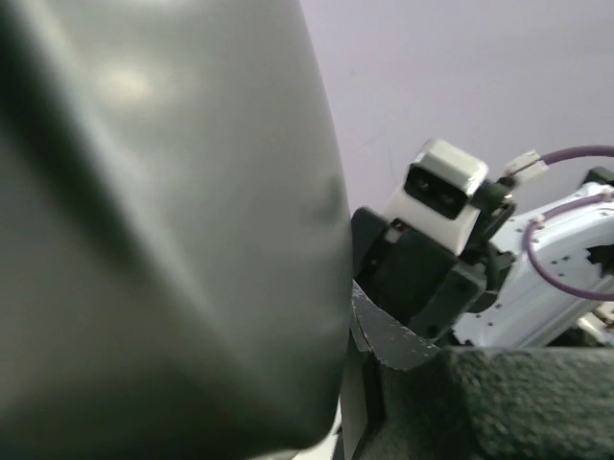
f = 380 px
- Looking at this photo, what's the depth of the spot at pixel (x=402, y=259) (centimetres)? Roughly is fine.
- It's roughly 25 cm from the lens.
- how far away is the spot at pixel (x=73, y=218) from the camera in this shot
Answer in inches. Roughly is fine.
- It's roughly 2 in from the lens.
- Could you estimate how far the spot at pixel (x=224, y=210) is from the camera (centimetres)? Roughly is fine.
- That's 6 cm.
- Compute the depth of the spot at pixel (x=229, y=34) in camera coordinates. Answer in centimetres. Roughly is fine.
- Somewhere near 7 cm.
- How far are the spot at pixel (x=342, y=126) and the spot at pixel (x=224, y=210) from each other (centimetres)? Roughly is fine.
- approx 77 cm
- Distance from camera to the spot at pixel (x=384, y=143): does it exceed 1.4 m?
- No.
